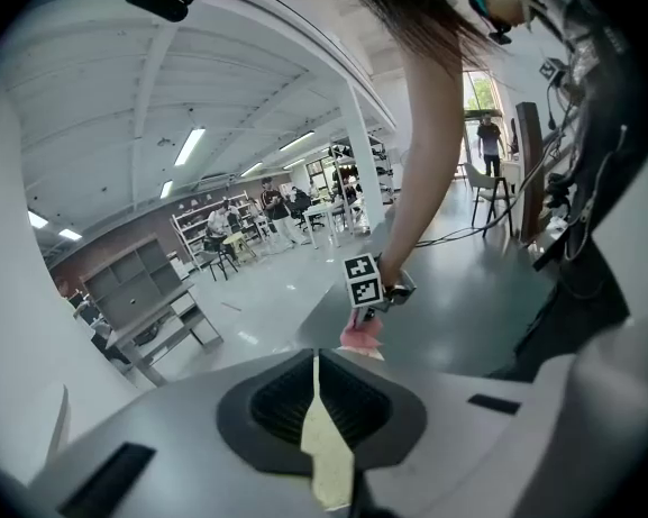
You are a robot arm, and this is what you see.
- For this image, determine the depth of the spot at x=330, y=270. Measure in feet. Leave out the unit.
= 8.3
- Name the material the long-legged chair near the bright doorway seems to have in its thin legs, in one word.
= Metal
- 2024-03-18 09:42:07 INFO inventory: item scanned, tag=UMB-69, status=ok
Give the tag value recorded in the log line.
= The tag recorded is UMB-69.
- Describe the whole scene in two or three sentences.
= A wide-angle view shows a bright indoor workspace with a white ceiling, strip lights and a shiny floor. An arm reaches down in the foreground beside a cube with black-and-white markers, near something pink. Several people, chairs, tables and shelves are visible in the background.
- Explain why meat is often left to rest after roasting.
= Resting lets the juices settle back through the meat, so less is lost when it is carved.
- Compare the depth of the spot at x=362, y=334 and the spot at x=398, y=154. Which is farther?
= spot at x=398, y=154
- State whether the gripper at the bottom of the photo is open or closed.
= The gripper appears to be closed, with its jaws together at the bottom of the view.
